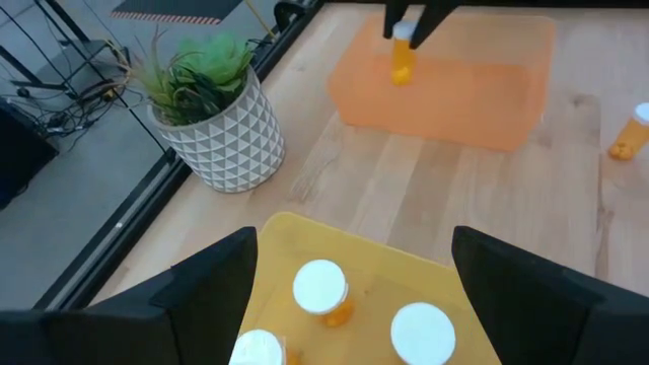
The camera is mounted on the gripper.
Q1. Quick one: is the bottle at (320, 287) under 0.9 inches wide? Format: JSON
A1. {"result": false}

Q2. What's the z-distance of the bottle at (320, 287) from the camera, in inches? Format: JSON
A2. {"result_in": 10.6}

